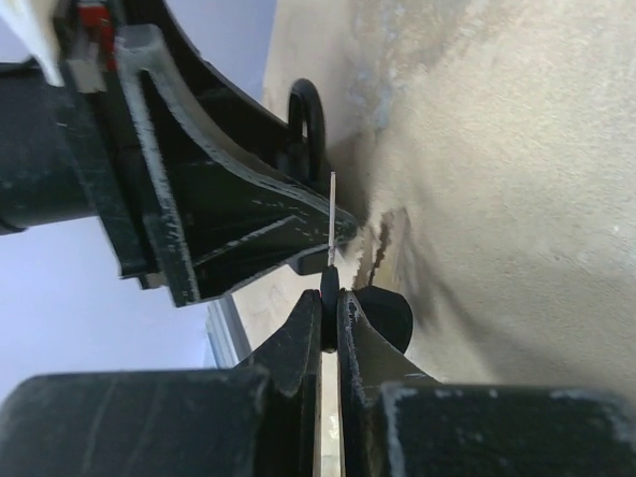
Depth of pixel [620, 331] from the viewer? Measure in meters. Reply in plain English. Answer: Its depth is about 0.102 m.
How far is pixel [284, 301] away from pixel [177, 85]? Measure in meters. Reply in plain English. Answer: I'd say 0.206 m.
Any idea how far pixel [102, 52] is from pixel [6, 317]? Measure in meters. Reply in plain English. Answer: About 0.386 m.
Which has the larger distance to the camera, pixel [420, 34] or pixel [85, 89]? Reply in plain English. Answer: Pixel [420, 34] is farther.
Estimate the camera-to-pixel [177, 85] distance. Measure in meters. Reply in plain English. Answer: About 0.116 m.
